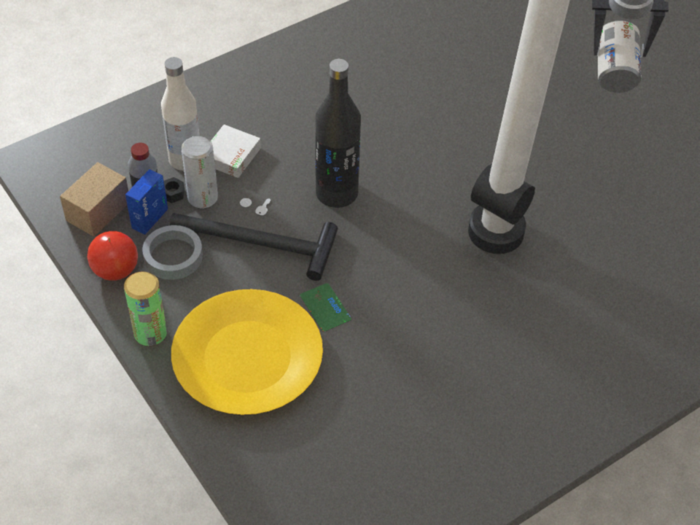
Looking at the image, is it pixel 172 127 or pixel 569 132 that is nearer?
pixel 172 127

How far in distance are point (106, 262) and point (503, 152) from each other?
666mm

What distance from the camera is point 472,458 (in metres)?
1.853

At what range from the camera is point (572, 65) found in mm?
2400

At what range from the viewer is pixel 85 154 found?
2.228 m

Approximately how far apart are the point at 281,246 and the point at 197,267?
14.5 cm

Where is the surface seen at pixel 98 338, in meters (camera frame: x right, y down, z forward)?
(-0.555, 0.168, 2.710)

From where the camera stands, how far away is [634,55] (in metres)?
2.146

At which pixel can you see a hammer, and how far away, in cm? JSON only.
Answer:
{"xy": [268, 240], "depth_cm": 208.1}

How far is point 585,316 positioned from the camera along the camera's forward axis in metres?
2.022

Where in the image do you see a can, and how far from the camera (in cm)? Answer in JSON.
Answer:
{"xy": [146, 308], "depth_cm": 188.6}

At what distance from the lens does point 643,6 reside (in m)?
2.021

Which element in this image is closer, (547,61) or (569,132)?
(547,61)

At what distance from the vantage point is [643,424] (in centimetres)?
189.6

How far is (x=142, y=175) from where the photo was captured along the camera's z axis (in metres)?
2.094

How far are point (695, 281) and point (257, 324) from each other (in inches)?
29.21

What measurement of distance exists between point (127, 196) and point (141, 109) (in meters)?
0.307

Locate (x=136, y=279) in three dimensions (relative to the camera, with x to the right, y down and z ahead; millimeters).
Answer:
(-328, 26, 1883)

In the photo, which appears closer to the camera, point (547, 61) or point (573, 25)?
point (547, 61)
